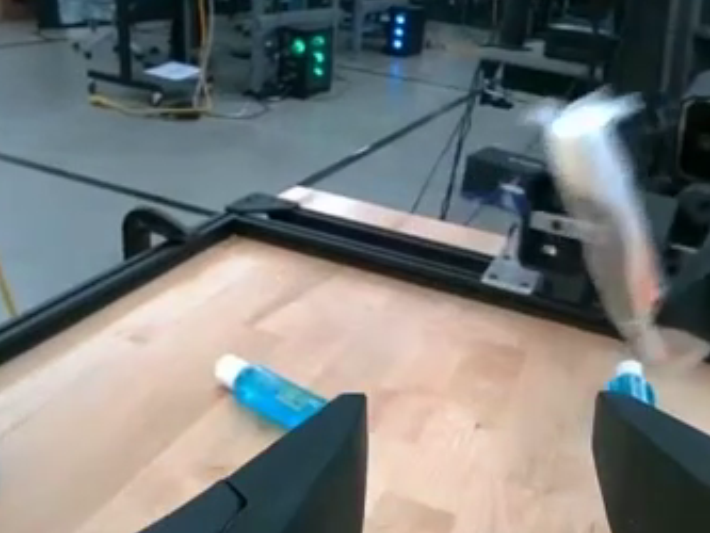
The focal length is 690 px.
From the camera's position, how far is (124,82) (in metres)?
4.633

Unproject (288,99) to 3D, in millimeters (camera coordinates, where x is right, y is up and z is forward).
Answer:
(-463, 1200, 5079)

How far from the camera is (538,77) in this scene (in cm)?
126.1

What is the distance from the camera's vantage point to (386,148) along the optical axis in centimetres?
425.1

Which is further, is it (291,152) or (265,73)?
(265,73)

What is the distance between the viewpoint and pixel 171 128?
4267 mm

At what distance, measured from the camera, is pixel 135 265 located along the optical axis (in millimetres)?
655

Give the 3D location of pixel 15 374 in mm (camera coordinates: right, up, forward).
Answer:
(-246, -79, 521)

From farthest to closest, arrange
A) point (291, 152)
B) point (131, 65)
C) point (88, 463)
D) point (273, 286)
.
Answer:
1. point (131, 65)
2. point (291, 152)
3. point (273, 286)
4. point (88, 463)

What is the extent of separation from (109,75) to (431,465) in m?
4.829

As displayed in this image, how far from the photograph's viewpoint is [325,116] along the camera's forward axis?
189.13 inches

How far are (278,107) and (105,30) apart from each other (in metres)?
1.793

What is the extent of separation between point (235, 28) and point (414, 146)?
178.7 cm

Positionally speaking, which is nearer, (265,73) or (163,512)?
(163,512)

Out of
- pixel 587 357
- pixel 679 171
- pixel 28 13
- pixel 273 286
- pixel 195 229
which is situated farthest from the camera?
pixel 28 13

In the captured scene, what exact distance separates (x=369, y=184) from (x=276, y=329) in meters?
3.065

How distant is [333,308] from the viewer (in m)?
0.647

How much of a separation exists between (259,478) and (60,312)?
551 millimetres

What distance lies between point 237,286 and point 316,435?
1.949 feet

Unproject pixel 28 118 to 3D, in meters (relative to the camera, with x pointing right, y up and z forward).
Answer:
(-1.881, 0.855, 4.196)

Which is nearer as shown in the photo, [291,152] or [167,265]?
[167,265]

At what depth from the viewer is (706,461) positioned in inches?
2.94

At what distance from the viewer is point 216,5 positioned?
4.999 metres
